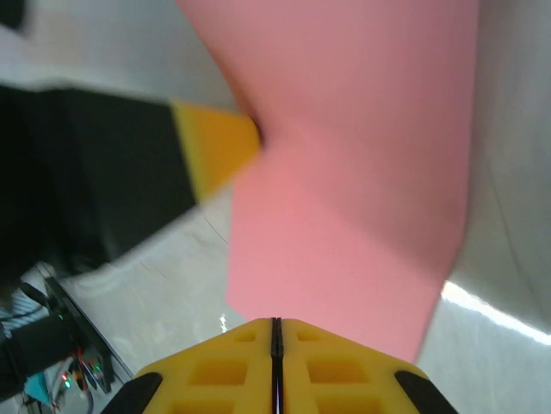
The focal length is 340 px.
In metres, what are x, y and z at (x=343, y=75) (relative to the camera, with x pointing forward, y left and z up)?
(0.109, -0.023, 0.043)

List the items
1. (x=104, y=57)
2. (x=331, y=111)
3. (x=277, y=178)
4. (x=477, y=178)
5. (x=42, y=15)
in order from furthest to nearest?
(x=42, y=15), (x=104, y=57), (x=277, y=178), (x=331, y=111), (x=477, y=178)

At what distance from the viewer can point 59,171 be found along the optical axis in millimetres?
104

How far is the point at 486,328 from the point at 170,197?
0.104 metres

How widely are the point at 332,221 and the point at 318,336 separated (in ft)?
0.184

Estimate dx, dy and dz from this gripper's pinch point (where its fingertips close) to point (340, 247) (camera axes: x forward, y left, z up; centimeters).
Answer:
(3.4, -2.4, 2.0)

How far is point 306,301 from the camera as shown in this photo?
0.479 ft

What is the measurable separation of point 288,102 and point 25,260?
10.4 cm

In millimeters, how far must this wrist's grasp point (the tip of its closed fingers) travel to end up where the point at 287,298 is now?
61

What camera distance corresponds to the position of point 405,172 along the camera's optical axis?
0.337 feet

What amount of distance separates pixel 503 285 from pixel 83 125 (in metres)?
0.128

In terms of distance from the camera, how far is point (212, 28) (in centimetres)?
14.4

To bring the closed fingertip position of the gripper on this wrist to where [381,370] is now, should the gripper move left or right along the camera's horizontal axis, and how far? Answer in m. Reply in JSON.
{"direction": "right", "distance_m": 0.019}

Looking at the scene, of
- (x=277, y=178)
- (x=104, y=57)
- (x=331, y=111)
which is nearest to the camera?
(x=331, y=111)

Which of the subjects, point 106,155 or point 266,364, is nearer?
point 266,364

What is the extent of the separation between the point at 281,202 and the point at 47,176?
3.28 inches

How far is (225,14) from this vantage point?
0.450ft

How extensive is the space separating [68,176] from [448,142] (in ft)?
0.370

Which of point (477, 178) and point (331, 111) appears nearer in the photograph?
point (477, 178)

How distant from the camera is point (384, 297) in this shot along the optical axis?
4.69 inches

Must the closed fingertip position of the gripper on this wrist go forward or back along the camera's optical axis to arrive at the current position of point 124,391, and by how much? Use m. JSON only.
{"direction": "back", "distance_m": 0.035}

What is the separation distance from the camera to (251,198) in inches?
6.04

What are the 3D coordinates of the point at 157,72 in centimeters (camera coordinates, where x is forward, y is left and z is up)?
(18.0, 6.1, 7.3)

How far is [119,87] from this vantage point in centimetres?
21.3

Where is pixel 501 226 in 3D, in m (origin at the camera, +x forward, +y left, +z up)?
(0.089, -0.061, -0.005)

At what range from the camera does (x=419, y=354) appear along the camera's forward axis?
11.5 centimetres
